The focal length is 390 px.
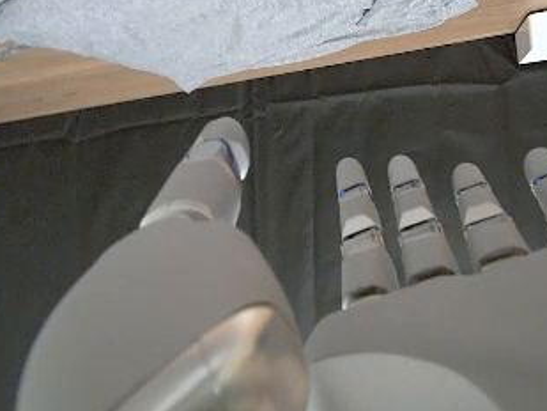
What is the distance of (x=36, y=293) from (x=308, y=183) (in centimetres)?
61.1

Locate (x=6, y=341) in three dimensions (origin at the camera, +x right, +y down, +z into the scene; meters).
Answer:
(-0.547, 0.256, 0.901)

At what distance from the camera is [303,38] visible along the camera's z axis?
0.499 m

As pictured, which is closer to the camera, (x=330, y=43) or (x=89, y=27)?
(x=89, y=27)

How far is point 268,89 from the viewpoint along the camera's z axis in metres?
0.687

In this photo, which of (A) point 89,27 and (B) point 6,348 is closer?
(A) point 89,27

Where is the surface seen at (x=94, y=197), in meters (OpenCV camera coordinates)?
(-0.343, -0.017, 0.816)

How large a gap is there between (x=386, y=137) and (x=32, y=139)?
736mm

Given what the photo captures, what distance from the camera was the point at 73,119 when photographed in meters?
0.843

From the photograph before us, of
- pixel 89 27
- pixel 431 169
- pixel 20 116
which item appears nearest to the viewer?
pixel 89 27

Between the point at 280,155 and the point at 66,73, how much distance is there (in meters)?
0.343

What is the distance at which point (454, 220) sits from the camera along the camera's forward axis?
570mm

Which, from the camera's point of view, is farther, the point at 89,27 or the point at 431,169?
the point at 431,169

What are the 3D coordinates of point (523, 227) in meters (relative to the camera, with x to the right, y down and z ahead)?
(0.365, 0.030, 0.534)

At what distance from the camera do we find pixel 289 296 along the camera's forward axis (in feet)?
2.188

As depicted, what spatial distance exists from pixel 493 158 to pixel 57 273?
833mm

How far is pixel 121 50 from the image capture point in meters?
0.528

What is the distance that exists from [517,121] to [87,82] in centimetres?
67.6

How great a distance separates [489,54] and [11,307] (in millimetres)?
1016

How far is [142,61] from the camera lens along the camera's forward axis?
57.0 centimetres

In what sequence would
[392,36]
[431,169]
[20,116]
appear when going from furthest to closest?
[20,116]
[431,169]
[392,36]

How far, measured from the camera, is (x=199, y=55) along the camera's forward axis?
55.0cm

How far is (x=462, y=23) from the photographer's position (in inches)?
19.78
